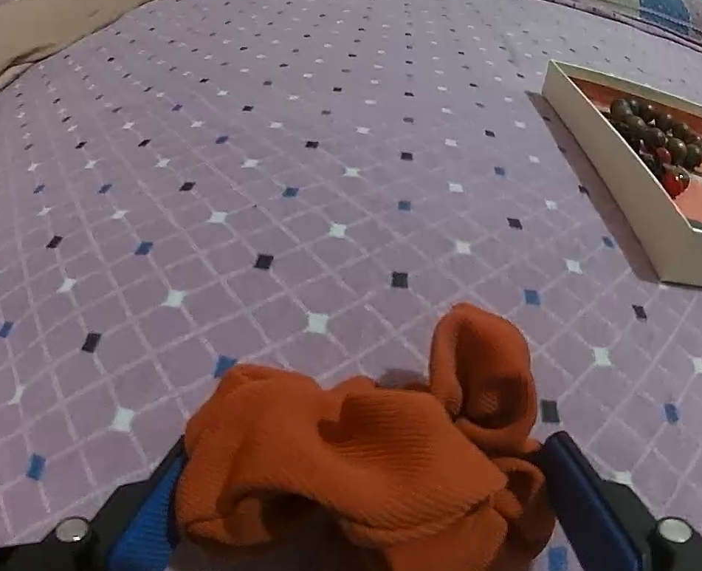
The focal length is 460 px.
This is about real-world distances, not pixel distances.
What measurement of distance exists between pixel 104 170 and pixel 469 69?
0.32 metres

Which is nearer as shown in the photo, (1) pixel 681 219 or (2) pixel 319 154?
(1) pixel 681 219

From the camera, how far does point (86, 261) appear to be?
17.5cm

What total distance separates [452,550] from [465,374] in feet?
0.13

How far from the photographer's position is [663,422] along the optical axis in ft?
0.43

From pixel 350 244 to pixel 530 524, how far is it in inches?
5.01

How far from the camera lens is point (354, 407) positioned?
8.6 cm

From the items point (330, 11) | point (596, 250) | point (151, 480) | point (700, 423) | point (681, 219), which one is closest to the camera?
point (151, 480)

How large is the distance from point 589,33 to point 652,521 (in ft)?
2.59

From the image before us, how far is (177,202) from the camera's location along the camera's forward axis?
206 millimetres

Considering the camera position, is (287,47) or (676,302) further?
(287,47)

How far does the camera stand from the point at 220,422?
0.09 m

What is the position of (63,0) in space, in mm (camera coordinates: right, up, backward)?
(-511, 507, -563)

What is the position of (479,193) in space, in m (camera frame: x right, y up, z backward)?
(0.065, 0.047, -0.224)

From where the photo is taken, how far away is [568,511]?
0.277ft

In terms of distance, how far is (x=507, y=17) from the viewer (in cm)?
57.4

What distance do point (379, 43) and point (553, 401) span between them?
406mm

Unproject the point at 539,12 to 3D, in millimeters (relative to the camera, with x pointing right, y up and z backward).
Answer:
(339, 507, -676)

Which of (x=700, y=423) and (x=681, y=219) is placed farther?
(x=681, y=219)

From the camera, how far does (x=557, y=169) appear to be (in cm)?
25.3

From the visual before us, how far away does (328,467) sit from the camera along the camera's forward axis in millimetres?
78

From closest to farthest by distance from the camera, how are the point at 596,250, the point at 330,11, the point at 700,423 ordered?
the point at 700,423, the point at 596,250, the point at 330,11

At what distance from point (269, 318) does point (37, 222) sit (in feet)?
0.49
